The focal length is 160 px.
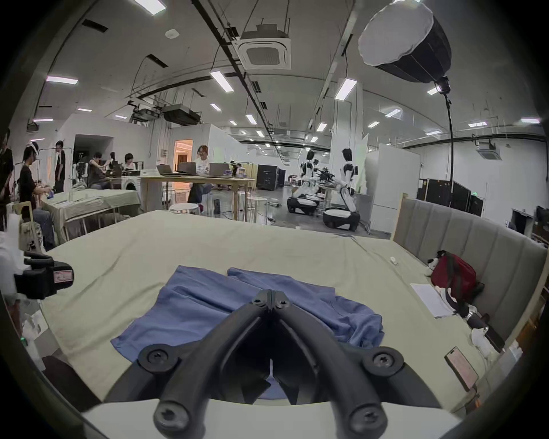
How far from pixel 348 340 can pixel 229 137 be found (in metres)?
9.264

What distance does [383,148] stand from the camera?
2.440 metres

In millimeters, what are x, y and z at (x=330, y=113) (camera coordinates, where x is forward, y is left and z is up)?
(6101, -2511, 4797)

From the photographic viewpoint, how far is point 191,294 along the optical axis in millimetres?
385

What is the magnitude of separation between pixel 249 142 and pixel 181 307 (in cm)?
911.6

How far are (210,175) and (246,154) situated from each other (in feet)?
22.750

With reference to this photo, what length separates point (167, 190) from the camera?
254.0 cm

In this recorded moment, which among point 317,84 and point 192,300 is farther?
point 317,84

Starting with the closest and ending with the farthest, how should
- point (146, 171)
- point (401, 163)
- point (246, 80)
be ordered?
point (146, 171) < point (401, 163) < point (246, 80)

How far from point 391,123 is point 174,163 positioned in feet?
35.291

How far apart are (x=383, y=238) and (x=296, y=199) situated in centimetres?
207.2

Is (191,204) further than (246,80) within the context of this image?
No

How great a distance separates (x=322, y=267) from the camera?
636mm

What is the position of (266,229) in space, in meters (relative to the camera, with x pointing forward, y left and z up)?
(1.044, 0.050, -0.064)

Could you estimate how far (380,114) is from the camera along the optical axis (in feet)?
17.767

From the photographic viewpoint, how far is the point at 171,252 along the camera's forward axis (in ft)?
1.941

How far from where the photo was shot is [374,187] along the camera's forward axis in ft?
9.057

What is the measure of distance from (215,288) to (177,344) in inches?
8.17

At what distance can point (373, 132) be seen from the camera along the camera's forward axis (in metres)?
6.838

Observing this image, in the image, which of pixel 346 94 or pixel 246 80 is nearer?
pixel 346 94

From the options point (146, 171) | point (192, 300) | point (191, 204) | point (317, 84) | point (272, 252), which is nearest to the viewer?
point (192, 300)

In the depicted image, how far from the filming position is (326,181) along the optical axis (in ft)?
11.147

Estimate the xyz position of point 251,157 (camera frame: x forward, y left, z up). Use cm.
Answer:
(841.1, 126.5, 340.5)
